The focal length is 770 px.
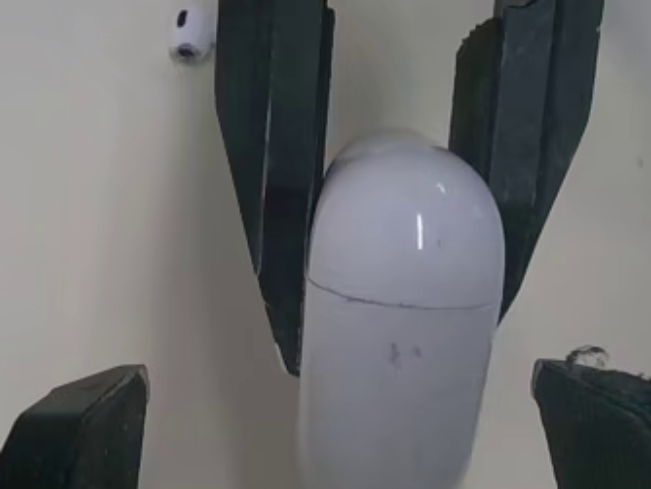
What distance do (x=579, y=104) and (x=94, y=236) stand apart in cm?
15.1

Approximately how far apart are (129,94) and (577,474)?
20.7 cm

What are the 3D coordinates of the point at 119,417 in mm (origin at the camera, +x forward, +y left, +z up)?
(83, 23, -19)

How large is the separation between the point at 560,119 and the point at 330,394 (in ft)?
0.145

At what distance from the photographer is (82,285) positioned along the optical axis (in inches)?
8.00

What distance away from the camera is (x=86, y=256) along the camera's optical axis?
21.0 centimetres

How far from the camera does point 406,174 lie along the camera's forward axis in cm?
8.2

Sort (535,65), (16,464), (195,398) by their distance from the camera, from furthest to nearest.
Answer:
(195,398), (535,65), (16,464)

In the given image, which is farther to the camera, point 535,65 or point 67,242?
point 67,242

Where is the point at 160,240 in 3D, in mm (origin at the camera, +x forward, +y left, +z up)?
(213, 46, 1)

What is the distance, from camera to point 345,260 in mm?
79

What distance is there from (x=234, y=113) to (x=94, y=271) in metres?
0.123

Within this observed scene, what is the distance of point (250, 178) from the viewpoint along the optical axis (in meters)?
0.095

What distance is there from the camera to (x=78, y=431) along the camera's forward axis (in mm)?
73

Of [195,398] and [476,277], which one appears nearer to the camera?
[476,277]

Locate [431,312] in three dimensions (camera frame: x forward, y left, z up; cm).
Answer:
(7.8, -1.1, -0.7)

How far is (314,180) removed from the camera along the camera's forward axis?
96mm

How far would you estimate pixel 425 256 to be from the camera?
0.077m

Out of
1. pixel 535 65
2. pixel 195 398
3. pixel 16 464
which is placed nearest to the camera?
pixel 16 464

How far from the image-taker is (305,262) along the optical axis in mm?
93

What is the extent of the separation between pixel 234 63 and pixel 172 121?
15.2 cm

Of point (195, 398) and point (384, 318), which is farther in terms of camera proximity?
point (195, 398)
